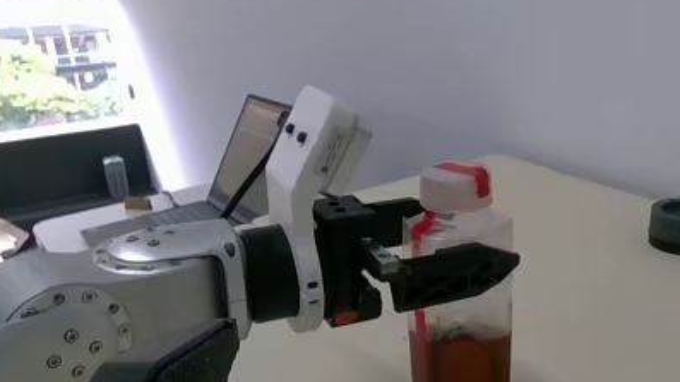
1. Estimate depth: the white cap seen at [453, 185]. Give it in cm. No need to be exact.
33 centimetres
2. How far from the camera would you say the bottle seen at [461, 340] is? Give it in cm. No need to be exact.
37 centimetres
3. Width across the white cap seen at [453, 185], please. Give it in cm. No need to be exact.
3 centimetres
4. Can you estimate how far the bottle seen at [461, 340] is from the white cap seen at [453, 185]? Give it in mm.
90 millimetres
